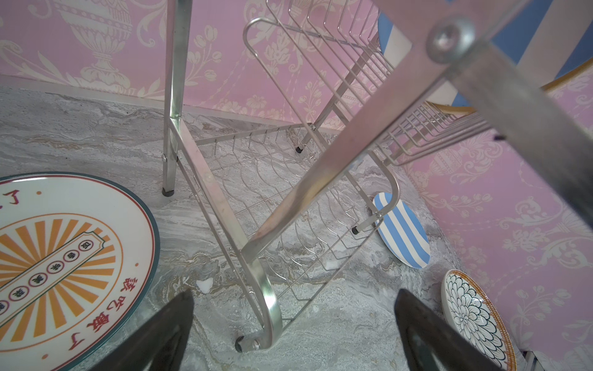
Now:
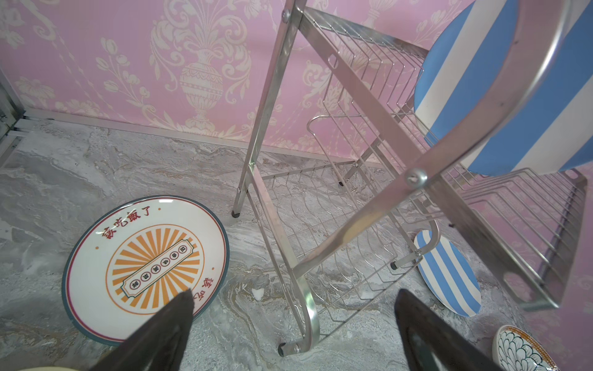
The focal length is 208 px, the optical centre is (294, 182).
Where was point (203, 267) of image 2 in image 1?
[122, 265]
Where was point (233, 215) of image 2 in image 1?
[165, 193]
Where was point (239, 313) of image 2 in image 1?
hidden
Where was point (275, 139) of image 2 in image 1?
[217, 100]
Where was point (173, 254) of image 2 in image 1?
[70, 254]
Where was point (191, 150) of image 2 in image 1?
[94, 111]
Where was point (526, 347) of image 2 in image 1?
[464, 285]
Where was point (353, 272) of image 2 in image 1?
[316, 243]
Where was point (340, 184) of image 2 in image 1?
[297, 150]
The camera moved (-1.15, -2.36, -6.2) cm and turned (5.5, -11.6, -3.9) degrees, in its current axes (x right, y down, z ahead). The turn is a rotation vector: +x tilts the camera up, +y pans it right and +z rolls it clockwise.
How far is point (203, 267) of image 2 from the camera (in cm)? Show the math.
In image 1: (122, 265)
Lens distortion: small
With the camera's turn undone = (122, 265) rotated by (-5.5, 11.6, 3.9) degrees = (174, 267)
Parallax in x = 174 − 203 = -29 px
Pixels from centre = 174 − 294 = -120 px
Depth = (focal length × move right − pixels from centre × move ahead) ÷ parallax = (208 × (-1.15) − (-120) × (-6.2)) ÷ (-29) = (-239.2 − 744) ÷ (-29) = -983.2 ÷ (-29) = 33.9 cm
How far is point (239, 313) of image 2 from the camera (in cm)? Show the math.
In image 1: hidden, so can't triangulate
Depth by eye ≈ 32.5 cm
